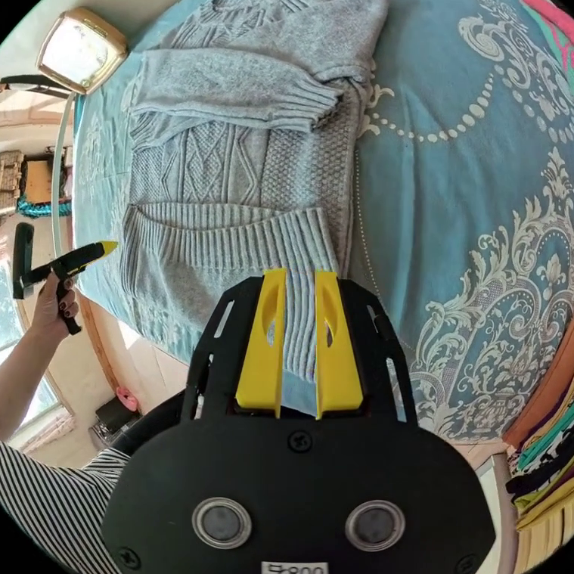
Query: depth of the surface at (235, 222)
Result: 0.336 metres
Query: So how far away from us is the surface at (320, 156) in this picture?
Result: 0.242 metres
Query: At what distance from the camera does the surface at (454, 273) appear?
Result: 0.236 metres
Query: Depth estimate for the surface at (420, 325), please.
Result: 0.278 metres
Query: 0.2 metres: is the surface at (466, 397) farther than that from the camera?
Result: Yes
